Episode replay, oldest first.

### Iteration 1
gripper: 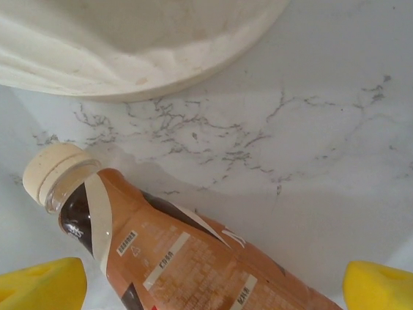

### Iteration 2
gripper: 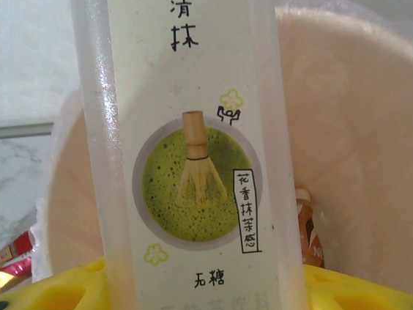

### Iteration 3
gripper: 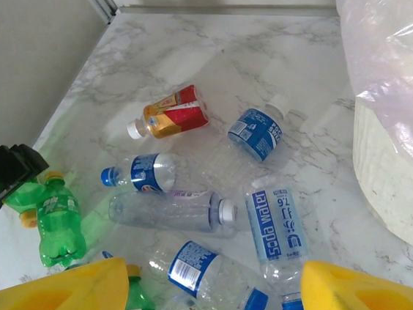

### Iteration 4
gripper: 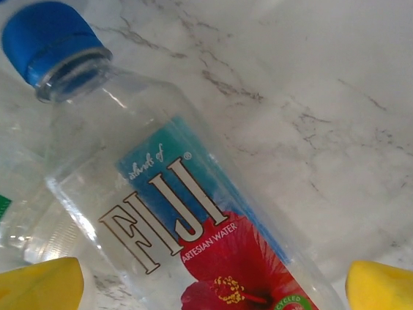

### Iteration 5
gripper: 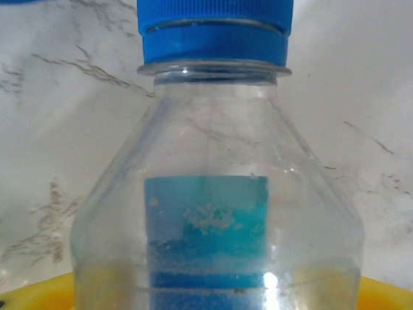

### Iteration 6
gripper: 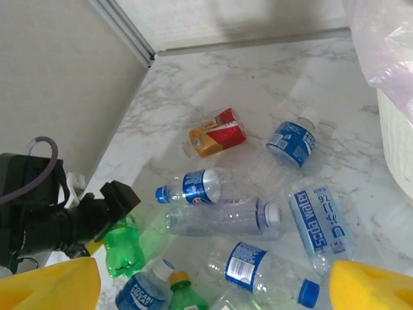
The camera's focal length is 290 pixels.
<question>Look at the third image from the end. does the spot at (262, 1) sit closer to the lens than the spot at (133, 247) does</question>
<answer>no</answer>
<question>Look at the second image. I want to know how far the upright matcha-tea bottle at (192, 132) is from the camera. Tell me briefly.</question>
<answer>Around 6.7 centimetres.</answer>
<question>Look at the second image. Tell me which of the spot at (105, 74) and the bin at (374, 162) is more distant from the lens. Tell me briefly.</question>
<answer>It would be the bin at (374, 162).</answer>
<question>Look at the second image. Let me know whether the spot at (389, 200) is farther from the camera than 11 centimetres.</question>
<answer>yes</answer>
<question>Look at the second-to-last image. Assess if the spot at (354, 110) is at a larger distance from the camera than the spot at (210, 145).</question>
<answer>yes</answer>
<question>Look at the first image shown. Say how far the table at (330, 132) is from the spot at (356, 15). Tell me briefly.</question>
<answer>Roughly 6.1 centimetres in a straight line.</answer>
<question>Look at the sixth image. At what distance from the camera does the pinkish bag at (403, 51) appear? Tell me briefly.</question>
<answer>The depth is 14.7 centimetres.</answer>
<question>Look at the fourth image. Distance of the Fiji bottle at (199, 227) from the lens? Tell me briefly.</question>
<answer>Around 8.6 centimetres.</answer>
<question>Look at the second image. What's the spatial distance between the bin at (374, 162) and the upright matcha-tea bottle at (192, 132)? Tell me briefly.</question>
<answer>That's roughly 24.8 centimetres.</answer>
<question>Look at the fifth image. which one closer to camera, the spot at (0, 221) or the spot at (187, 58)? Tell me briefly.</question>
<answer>the spot at (187, 58)</answer>
